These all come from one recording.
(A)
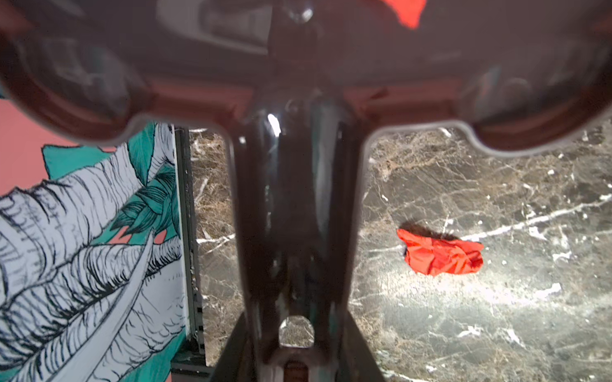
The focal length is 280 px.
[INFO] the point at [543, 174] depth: 34.2 cm
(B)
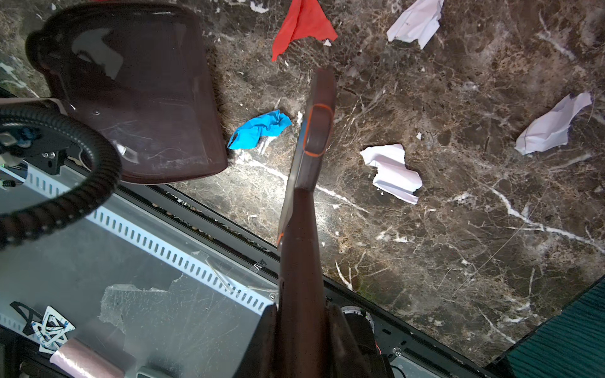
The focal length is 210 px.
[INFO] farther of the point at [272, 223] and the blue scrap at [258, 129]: the point at [272, 223]
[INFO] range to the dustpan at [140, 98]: 23.5 cm
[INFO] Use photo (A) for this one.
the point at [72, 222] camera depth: 30.5 cm
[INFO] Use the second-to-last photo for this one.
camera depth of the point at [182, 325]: 50.8 cm
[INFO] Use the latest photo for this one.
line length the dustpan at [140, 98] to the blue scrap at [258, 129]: 13.1 cm
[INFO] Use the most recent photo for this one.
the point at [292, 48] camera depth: 24.7 cm
